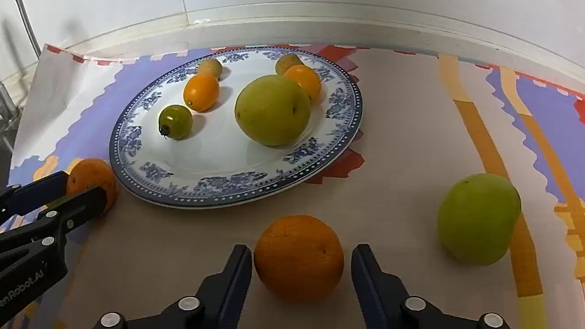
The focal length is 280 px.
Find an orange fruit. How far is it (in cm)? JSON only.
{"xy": [298, 251], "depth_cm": 10.9}
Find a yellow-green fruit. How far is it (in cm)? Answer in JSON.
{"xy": [271, 108], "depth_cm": 16.6}
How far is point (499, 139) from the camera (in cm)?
20.0
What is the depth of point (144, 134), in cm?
20.9
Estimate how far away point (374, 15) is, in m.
0.266
